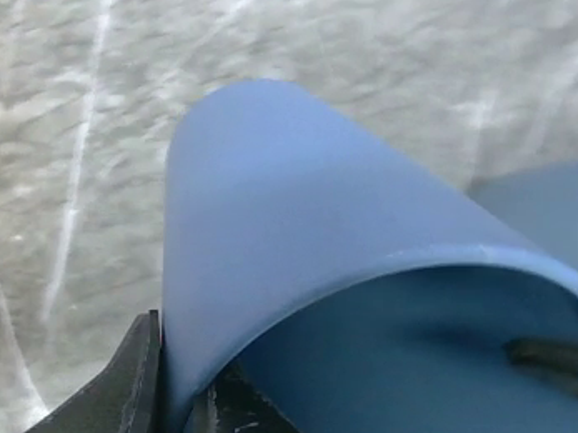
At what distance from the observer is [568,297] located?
12.4 cm

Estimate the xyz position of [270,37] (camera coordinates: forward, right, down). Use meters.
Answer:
(0.358, -0.011, -0.096)

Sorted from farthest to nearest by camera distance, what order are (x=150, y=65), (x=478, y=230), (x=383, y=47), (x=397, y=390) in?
(x=383, y=47) → (x=150, y=65) → (x=397, y=390) → (x=478, y=230)

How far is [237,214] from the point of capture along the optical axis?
0.436 feet

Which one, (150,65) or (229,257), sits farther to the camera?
(150,65)

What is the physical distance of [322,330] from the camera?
0.19 metres

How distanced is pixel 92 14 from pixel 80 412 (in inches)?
10.71

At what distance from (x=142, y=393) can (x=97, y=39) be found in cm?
26.2

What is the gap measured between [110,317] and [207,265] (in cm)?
21.9

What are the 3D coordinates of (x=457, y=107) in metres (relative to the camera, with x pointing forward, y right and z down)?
(0.410, 0.100, -0.065)

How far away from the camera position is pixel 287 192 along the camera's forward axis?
131 mm

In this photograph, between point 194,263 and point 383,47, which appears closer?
point 194,263

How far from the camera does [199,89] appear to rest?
13.47 inches

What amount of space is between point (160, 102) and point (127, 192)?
0.162 feet

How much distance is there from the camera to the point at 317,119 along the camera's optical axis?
0.18 metres

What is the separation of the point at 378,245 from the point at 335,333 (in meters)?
0.09

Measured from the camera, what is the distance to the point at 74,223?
1.037 feet

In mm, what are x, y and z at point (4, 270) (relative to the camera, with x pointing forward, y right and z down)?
(303, -138, 26)

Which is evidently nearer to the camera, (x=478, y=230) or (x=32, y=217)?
(x=478, y=230)

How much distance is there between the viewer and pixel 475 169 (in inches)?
16.42

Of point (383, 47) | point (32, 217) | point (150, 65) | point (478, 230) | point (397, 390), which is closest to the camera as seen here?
point (478, 230)

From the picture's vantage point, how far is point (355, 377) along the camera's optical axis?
175 millimetres

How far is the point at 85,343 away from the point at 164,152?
106mm
